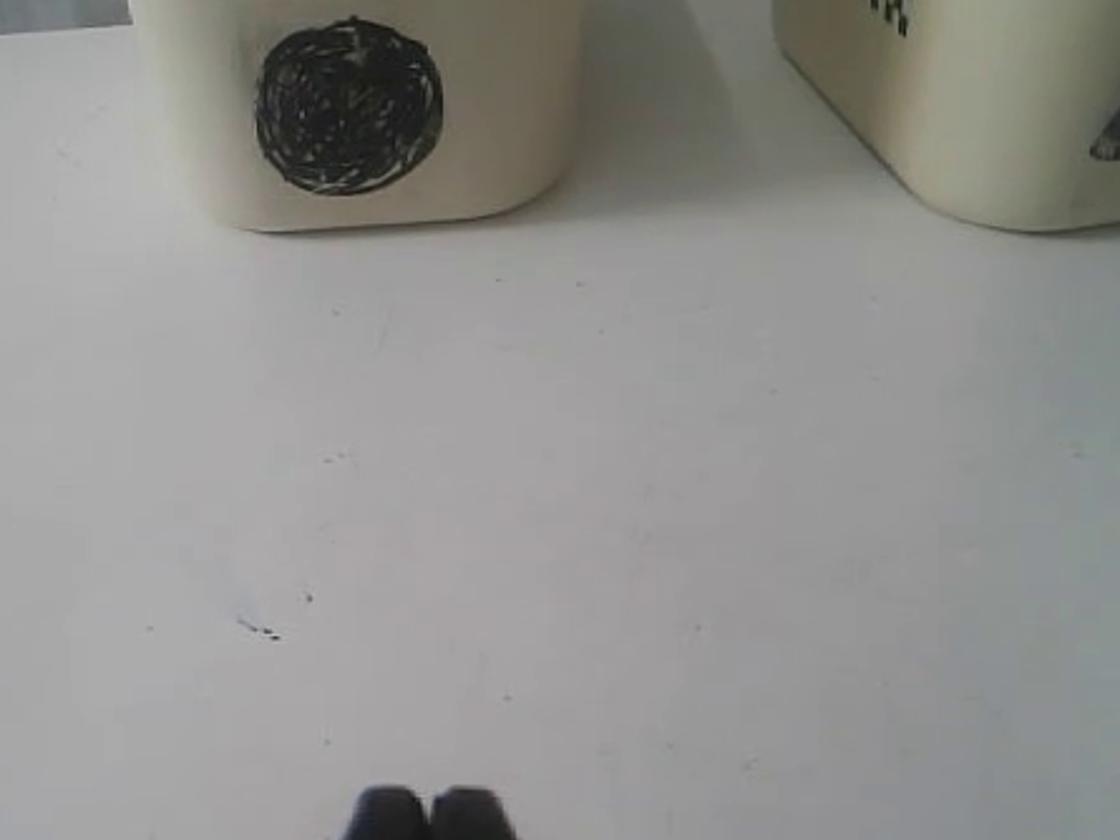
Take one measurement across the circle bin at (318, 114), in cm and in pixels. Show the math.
Real size ≈ 15.4 cm
Edges: (164, 115), (575, 115)
Size in the image = 575 - 164 = 411 px
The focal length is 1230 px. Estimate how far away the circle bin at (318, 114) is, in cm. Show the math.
Distance = focal length · real size / size in the image = 1230 · 15.4 / 411 = 46.1 cm
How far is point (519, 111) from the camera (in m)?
0.449
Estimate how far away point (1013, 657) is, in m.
0.302
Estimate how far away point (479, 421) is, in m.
0.388
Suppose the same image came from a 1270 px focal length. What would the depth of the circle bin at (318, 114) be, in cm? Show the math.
Distance = focal length · real size / size in the image = 1270 · 15.4 / 411 = 47.6 cm
